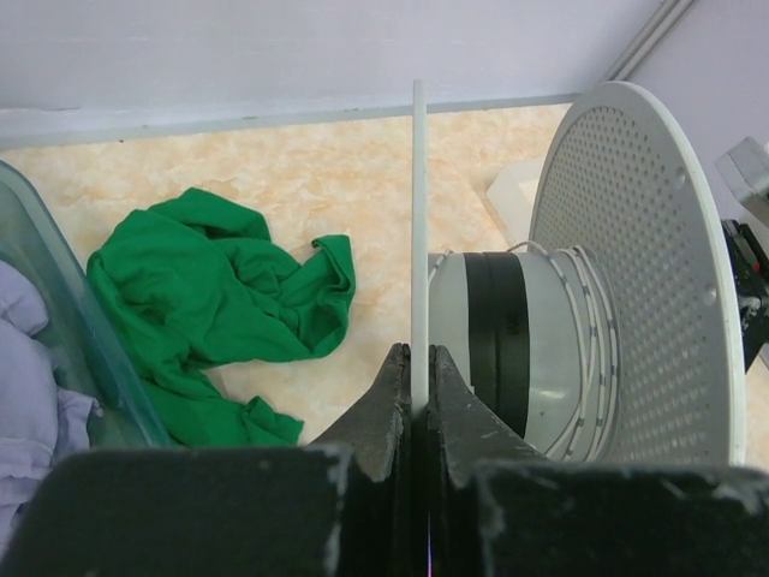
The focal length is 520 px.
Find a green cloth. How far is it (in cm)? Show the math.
Position in the image: (213, 301)
Edges: (92, 285), (317, 357)
Apparent size = sqrt((317 - 92)**2 + (357 - 285)**2) = 236 px
Physical size ~ 19.2 cm
Distance from the camera = focal length * physical size / apparent size = 520 * 19.2 / 236 = 42.3 cm
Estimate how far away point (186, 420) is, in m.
0.418
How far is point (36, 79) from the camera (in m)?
0.493
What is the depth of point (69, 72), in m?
0.501
